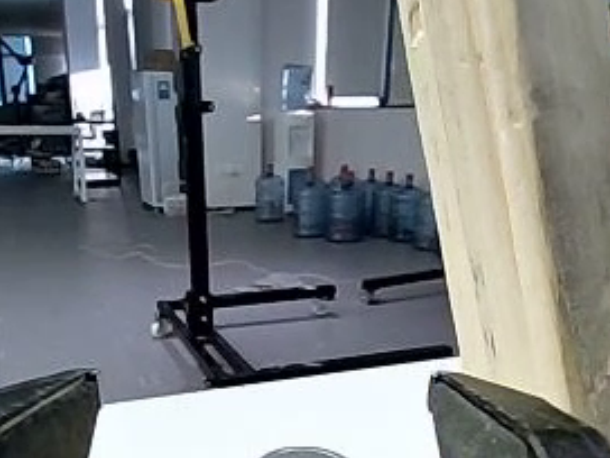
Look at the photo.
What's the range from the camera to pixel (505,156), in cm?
Approximately 11.9 centimeters.
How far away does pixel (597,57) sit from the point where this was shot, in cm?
Depth: 11.9 centimeters.
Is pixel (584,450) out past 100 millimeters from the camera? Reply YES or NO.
NO
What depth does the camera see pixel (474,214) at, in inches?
It's 5.1 inches away.
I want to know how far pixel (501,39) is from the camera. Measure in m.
0.116 meters, roughly.
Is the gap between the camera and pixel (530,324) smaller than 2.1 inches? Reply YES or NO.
NO
